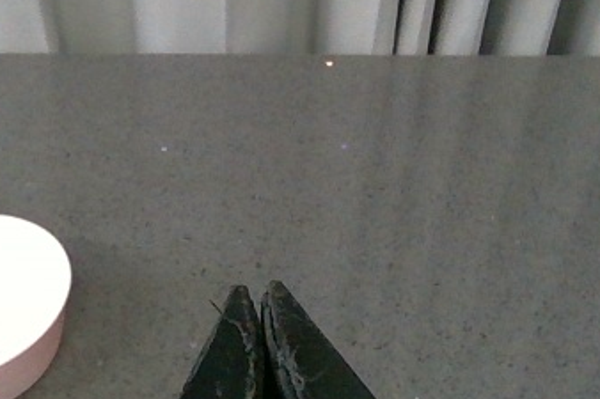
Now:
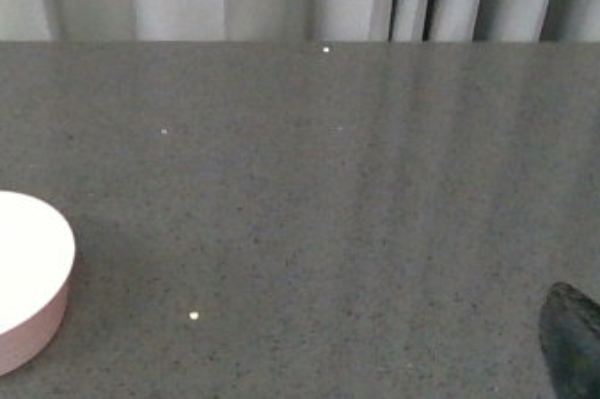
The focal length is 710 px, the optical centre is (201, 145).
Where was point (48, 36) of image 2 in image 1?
[46, 48]
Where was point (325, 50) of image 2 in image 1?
[329, 64]
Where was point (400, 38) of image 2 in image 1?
[405, 51]
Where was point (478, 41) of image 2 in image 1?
[484, 55]
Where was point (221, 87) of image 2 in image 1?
[222, 102]
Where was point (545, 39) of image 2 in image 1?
[553, 53]
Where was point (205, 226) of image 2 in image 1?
[205, 249]
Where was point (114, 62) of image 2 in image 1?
[113, 75]
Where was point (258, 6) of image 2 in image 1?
[260, 18]
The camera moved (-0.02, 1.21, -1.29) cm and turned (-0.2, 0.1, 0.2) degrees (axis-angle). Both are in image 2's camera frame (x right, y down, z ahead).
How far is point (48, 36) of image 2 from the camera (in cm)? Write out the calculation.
In image 1: (46, 48)
Lens distortion: small
With the camera's turn undone = (46, 48) rotated by (0.2, -0.1, -0.2) degrees = (44, 46)
Shift in y = 46 - 36 = 10 px
Pixels from centre = 46 - 145 = -99 px
Depth = (focal length · move down - pixels from centre · move ahead) / shift = (710 · 1.21 - (-99) · (-1.29)) / 10 = (859.1 - 127.71) / 10 = 731.39 / 10 = 73.1 cm
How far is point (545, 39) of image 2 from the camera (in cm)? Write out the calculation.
In image 1: (553, 53)
Lens distortion: small
With the camera's turn undone = (553, 53) rotated by (0.2, -0.1, -0.2) degrees = (551, 49)
Shift in y = 49 - 39 = 10 px
Pixels from centre = 49 - 145 = -96 px
Depth = (focal length · move down - pixels from centre · move ahead) / shift = (710 · 1.21 - (-96) · (-1.29)) / 10 = (859.1 - 123.84) / 10 = 735.26 / 10 = 73.5 cm
